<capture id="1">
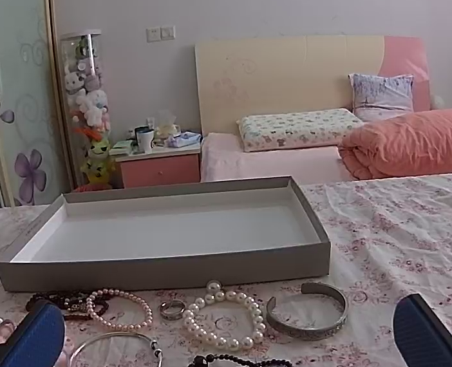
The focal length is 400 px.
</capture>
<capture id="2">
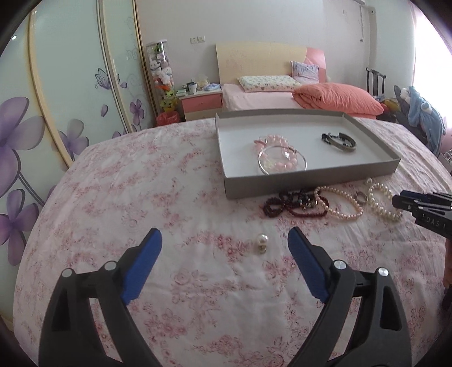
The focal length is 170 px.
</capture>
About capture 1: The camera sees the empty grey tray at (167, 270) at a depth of 0.34 metres.
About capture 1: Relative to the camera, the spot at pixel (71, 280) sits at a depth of 0.35 metres.
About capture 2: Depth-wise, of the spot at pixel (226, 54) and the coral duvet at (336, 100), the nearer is the coral duvet at (336, 100).
